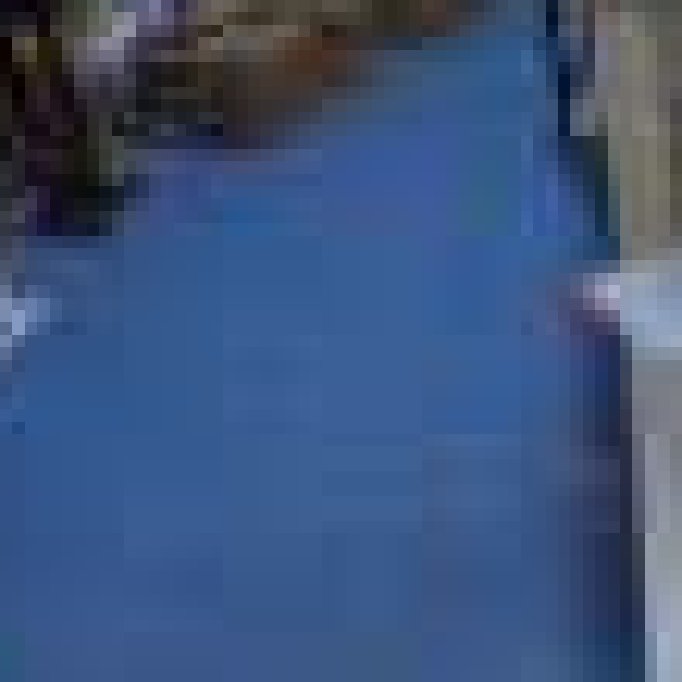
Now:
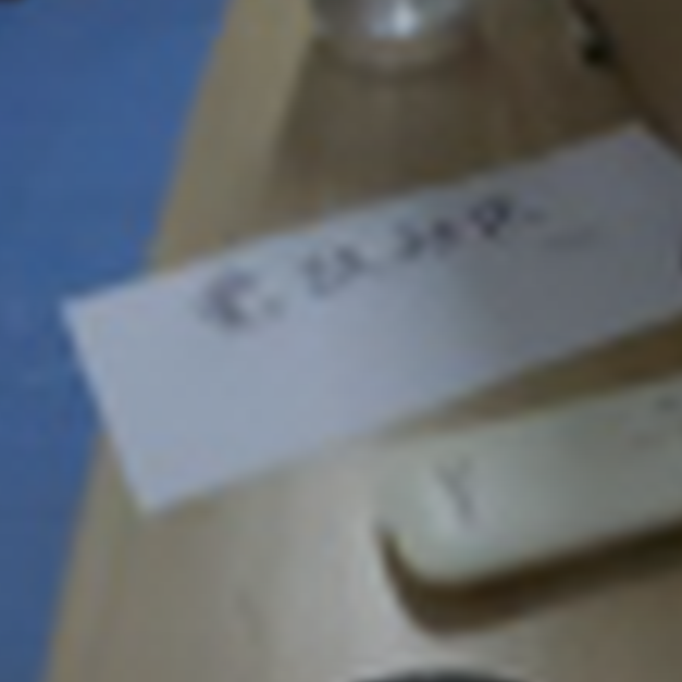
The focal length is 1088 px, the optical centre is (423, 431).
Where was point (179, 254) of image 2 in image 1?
[637, 255]
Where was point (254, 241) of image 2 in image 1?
[678, 247]
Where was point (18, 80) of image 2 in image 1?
[287, 217]
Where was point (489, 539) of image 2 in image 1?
out of view
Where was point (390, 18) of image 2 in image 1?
out of view
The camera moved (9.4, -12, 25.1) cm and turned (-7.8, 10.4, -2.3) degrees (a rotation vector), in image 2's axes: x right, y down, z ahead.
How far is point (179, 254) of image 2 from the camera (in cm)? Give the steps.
Same point in image 1: (637, 255)
Lens distortion: small
With the camera's turn undone = (637, 255) rotated by (7.8, -10.4, 2.3) degrees = (450, 108)
Shift in x = 450 - 179 = 271 px
Pixels from centre = 450 - 423 = 27 px
Depth = (focal length * move right - pixels from centre * move ahead) / shift = (1088 * 9.4 - 27 * 25.1) / 271 = (10227.2 - 677.7) / 271 = 9549.5 / 271 = 35.2 cm
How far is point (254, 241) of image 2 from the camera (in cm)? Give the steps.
Same point in image 1: (678, 247)
Lens distortion: too large to triangulate
Estimated depth ≈ 34.6 cm
